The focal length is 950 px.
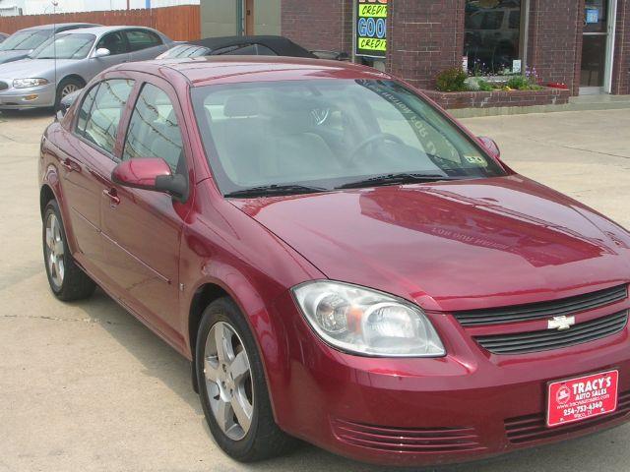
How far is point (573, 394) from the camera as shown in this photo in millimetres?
3438

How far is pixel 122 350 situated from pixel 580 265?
282 cm

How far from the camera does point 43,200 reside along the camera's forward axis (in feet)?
21.6

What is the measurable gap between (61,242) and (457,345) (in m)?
3.60

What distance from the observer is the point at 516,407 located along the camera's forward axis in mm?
3352

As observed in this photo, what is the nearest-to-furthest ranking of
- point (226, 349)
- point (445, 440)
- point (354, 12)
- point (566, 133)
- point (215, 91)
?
point (445, 440)
point (226, 349)
point (215, 91)
point (566, 133)
point (354, 12)

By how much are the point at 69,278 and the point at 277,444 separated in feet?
9.37

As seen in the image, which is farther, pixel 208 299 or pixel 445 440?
pixel 208 299

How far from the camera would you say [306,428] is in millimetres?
3496

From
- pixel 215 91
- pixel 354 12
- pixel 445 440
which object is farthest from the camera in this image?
pixel 354 12

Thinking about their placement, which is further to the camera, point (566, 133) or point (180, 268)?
point (566, 133)

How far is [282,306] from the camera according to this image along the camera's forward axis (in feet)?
11.6

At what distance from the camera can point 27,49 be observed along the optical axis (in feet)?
65.3

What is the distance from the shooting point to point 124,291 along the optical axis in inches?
203

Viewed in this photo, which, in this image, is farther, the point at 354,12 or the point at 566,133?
the point at 354,12

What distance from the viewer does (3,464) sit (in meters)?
4.04

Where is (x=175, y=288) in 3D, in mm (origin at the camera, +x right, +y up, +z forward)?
(-639, -242, 4383)

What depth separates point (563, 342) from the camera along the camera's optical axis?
3.48 meters

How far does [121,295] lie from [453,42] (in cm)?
1186

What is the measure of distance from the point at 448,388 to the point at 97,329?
3.12m

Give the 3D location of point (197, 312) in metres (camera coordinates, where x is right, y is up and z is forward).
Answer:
(-0.52, -0.34, 4.24)

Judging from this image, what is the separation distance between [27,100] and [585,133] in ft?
31.2

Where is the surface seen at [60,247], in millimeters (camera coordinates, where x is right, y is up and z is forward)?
(-1668, -74, 6258)
